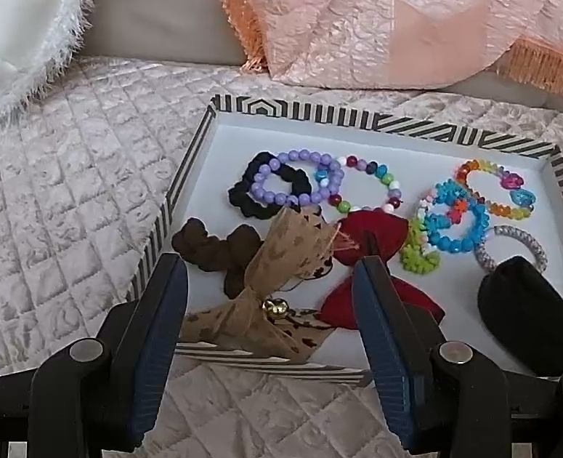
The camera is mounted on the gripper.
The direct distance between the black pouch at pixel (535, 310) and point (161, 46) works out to 49.4 cm.
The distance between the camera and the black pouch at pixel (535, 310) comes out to 25.2 cm.
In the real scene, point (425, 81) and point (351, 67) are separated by 8.0 cm, point to point.
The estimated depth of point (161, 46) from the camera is 51.2 cm.
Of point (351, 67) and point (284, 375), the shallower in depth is point (284, 375).
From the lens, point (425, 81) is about 43.5 cm away.
